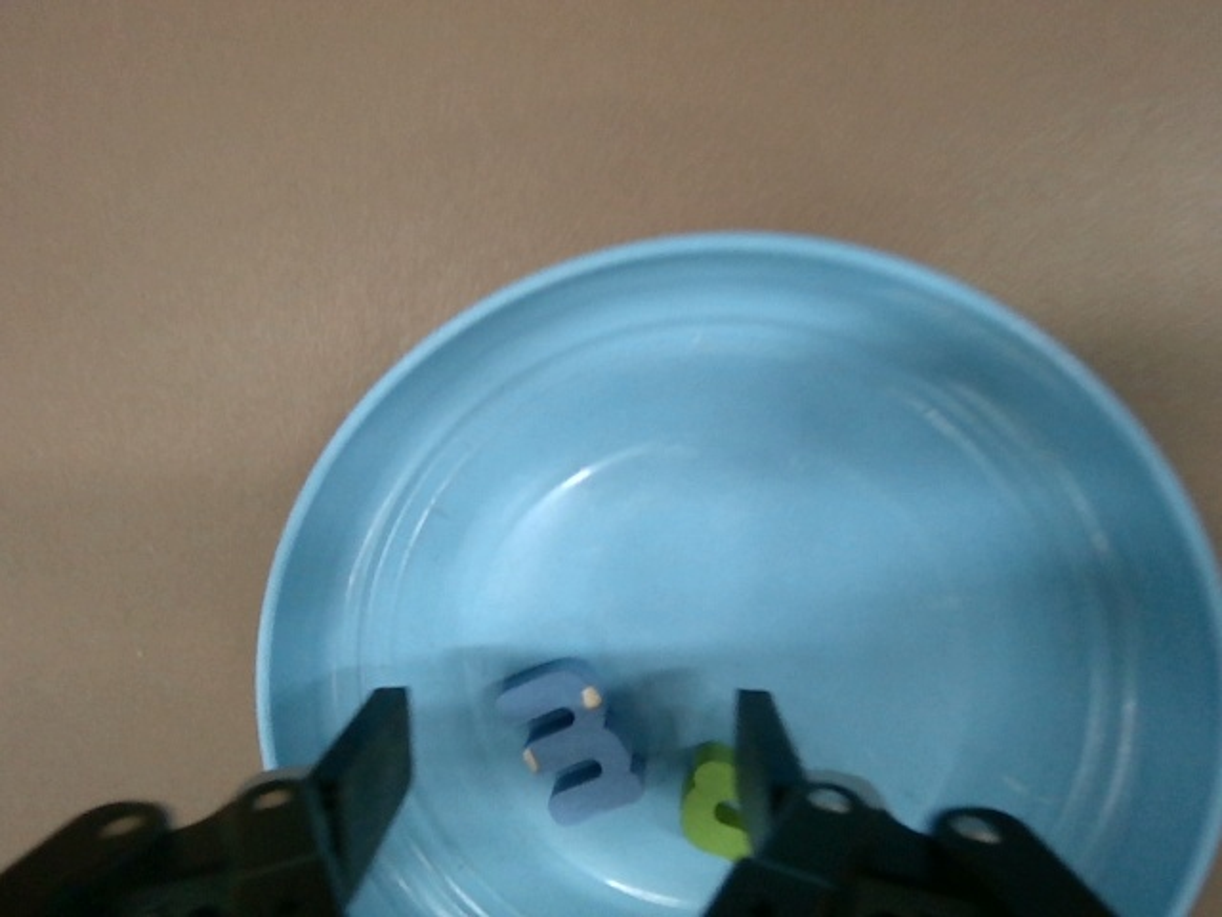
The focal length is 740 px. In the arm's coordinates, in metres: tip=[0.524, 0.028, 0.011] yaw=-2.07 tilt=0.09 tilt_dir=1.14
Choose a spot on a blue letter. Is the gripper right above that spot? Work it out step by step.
Blue letter: at (568, 738)
Spot straight below the gripper: (574, 734)
Gap right in the picture: about -0.002 m
Gap up in the picture: about -0.001 m
Picture right, in the arm's axes = (cos(yaw), sin(yaw)) = (cos(-2.07), sin(-2.07)) = (-0.479, -0.878)
Picture up, in the arm's axes = (-sin(yaw), cos(yaw)) = (0.878, -0.479)
Move = gap right * picture right + gap up * picture up = -0.002 * (-0.479, -0.878) + (-0.001) * (0.878, -0.479) = (0.000, 0.002) m
New position = tip + move = (0.524, 0.028) + (0.000, 0.002) = (0.524, 0.030) m
Distance to move = sqrt(0.000^2 + 0.002^2) = 0.002 m
Lined up (within 0.02 m)? 0.002 < 0.02, so yes
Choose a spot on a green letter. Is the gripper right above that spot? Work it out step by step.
Green letter: at (711, 805)
Spot straight below the gripper: (574, 734)
Gap right in the picture: about 0.031 m
Gap up in the picture: about -0.016 m
Picture right, in the arm's axes = (cos(yaw), sin(yaw)) = (cos(-2.07), sin(-2.07)) = (-0.479, -0.878)
Picture up, in the arm's axes = (-sin(yaw), cos(yaw)) = (0.878, -0.479)
Move = gap right * picture right + gap up * picture up = 0.031 * (-0.479, -0.878) + (-0.016) * (0.878, -0.479) = (-0.029, -0.020) m
New position = tip + move = (0.524, 0.028) + (-0.029, -0.020) = (0.495, 0.008) m
Distance to move = sqrt((-0.029)^2 + (-0.020)^2) = 0.035 m
Lined up (within 0.02 m)? 0.035 >= 0.02, so no
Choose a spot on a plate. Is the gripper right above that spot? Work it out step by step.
Plate: at (764, 480)
Spot straight below the gripper: (574, 734)
Gap right in the picture: about 0.044 m
Gap up in the picture: about 0.058 m
Picture right, in the arm's axes = (cos(yaw), sin(yaw)) = (cos(-2.07), sin(-2.07)) = (-0.479, -0.878)
Picture up, in the arm's axes = (-sin(yaw), cos(yaw)) = (0.878, -0.479)
Move = gap right * picture right + gap up * picture up = 0.044 * (-0.479, -0.878) + 0.058 * (0.878, -0.479) = (0.030, -0.066) m
New position = tip + move = (0.524, 0.028) + (0.030, -0.066) = (0.554, -0.038) m
Distance to move = sqrt(0.030^2 + (-0.066)^2) = 0.072 m
Lined up (within 0.02 m)? 0.072 >= 0.02, so no
